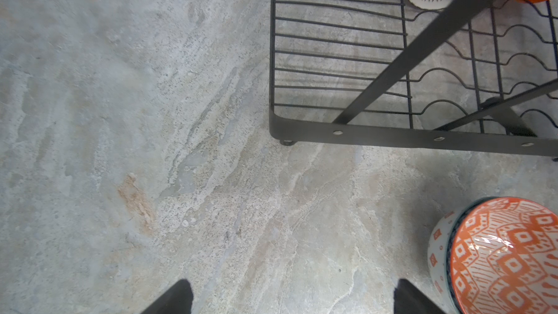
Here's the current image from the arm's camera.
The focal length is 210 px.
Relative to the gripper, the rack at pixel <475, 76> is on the right.
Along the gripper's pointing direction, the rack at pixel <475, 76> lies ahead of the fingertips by 22.8 centimeters.
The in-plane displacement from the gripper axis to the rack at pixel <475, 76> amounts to 23.5 centimeters right and 6.6 centimeters up.
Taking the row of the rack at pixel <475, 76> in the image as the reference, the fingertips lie below it.
